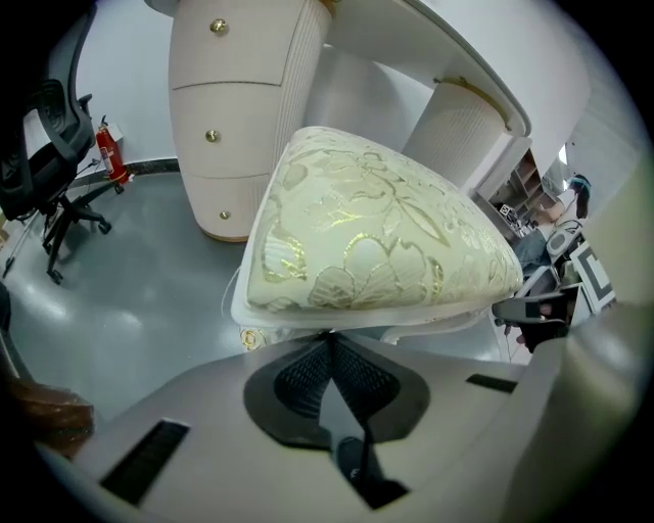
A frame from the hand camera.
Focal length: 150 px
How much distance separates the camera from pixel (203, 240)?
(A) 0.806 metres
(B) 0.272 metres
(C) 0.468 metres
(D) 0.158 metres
C
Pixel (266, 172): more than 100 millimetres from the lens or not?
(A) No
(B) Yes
B
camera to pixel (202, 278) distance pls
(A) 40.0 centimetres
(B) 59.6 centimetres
A
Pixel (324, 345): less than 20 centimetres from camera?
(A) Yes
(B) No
A
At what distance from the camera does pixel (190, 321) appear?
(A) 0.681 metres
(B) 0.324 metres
B
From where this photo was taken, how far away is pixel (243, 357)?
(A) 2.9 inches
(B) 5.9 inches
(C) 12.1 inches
A
